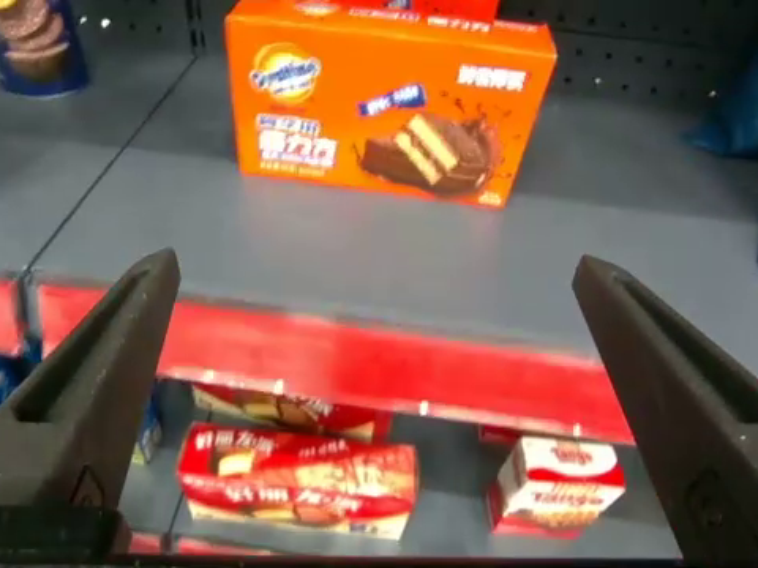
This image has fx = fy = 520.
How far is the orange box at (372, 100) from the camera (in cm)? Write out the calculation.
True span ≈ 17.1 cm
Opposite edges: (230, 85), (535, 118)
Apparent span = √((535 - 230)² + (118 - 85)²) = 307 px
Distance = focal length · true span / apparent span = 520 · 17.1 / 307 = 29.0 cm
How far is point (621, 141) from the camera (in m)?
0.421
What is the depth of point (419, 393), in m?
0.275
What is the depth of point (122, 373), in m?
0.091
